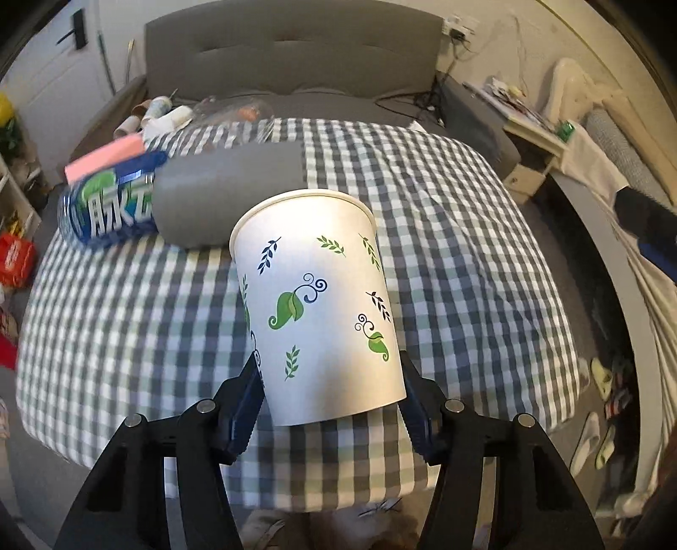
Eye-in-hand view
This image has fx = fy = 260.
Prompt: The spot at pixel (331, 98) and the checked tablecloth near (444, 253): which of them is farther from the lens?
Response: the spot at pixel (331, 98)

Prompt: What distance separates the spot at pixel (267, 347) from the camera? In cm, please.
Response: 8.7 centimeters

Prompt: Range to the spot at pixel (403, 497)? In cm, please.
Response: 12.1 centimeters

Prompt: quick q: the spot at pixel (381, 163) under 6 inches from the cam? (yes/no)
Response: no

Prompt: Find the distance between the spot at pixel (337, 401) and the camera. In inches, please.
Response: 2.9 inches

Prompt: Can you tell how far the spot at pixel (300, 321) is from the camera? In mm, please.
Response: 83 millimeters

